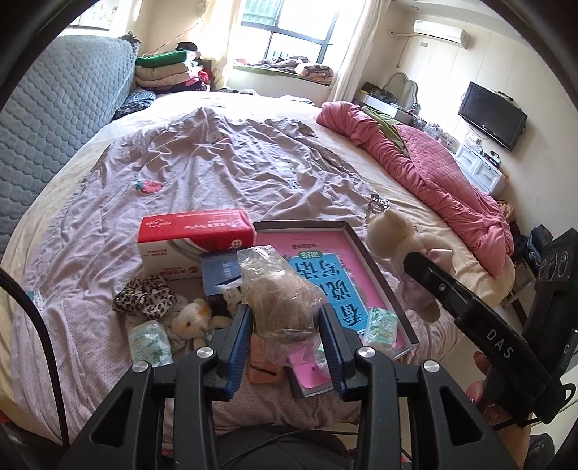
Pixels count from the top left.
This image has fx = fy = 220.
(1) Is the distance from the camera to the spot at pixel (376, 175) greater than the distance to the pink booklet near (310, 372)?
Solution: Yes.
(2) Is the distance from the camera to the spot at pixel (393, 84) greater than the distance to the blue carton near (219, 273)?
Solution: Yes.
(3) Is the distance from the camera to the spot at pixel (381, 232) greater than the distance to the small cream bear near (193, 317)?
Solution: No.
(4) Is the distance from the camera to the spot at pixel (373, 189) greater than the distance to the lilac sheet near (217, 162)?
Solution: Yes.
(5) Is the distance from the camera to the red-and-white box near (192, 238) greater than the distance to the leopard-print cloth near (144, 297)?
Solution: Yes.
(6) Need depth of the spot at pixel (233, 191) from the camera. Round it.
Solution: 51 centimeters.
